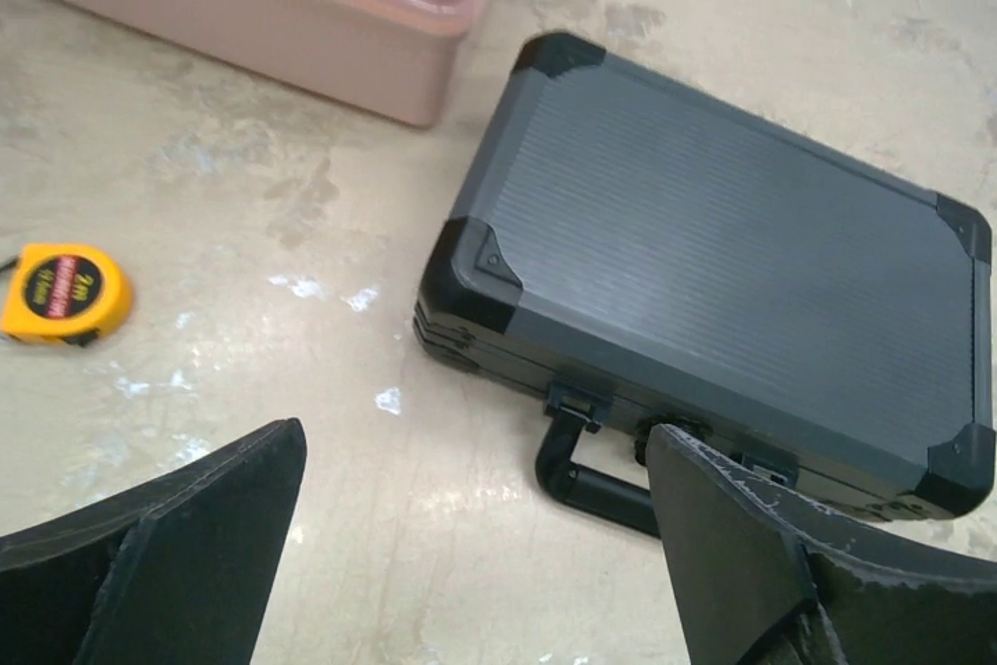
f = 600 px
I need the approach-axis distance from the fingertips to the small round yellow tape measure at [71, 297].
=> Projected onto the approach axis, the distance from the fingertips to the small round yellow tape measure at [71, 297] comes to 15.8 cm.
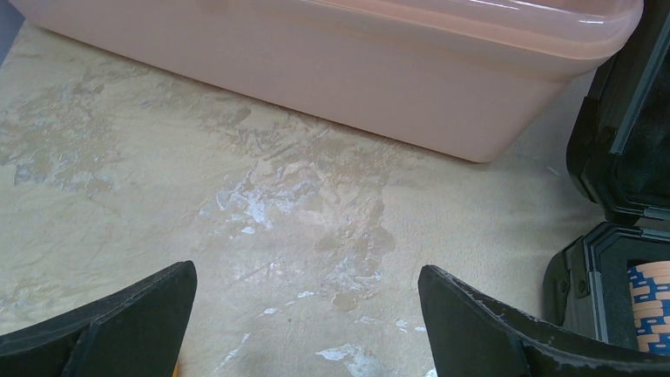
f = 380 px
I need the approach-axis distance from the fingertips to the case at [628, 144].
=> Projected onto the approach axis, the distance from the fingertips to the case at [628, 144] comes to 6.3 cm.
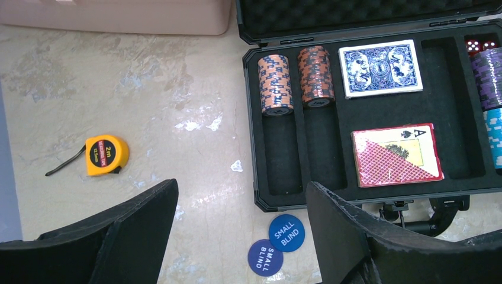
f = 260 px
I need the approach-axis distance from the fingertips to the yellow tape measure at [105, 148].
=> Projected onto the approach axis, the distance from the fingertips to the yellow tape measure at [105, 148] comes to 15.7 cm.
